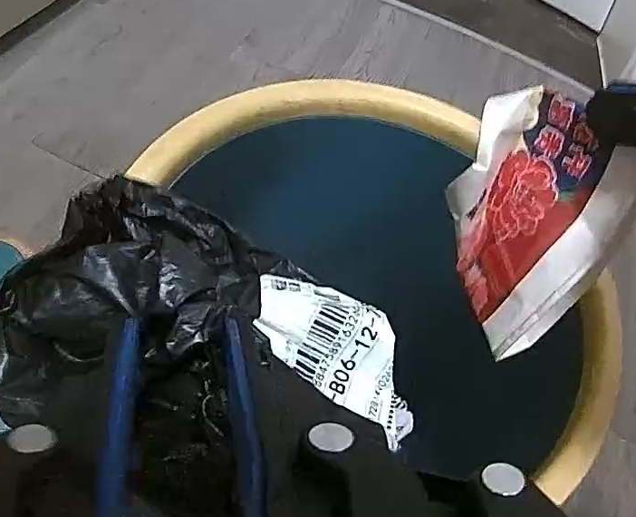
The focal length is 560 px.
- Work out how far the surface at (375,177) is from the camera's viewpoint.
(A) 17.6 cm (B) 35.2 cm (C) 24.9 cm (D) 12.4 cm
- (B)
- For this image, determine the depth of the surface at (347,281).
(A) 71.0 cm (B) 117.8 cm (C) 25.8 cm (D) 42.8 cm
- (D)
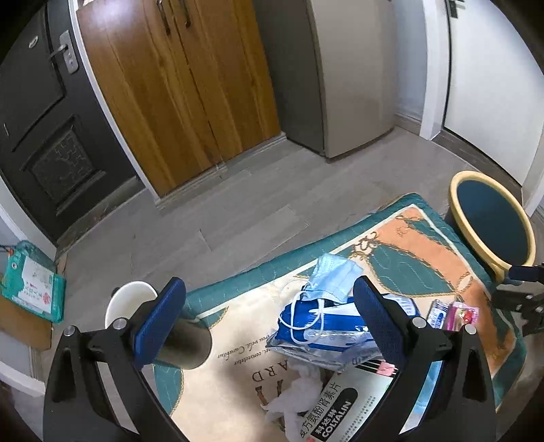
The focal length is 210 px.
- Work out how far the surface at (224,185) is from the camera's viewpoint.
(A) 84.6 cm (B) 54.3 cm
- (A)
- For this image, determine the depth of the surface at (131,100).
(A) 47.3 cm (B) 98.7 cm (C) 22.7 cm
- (A)
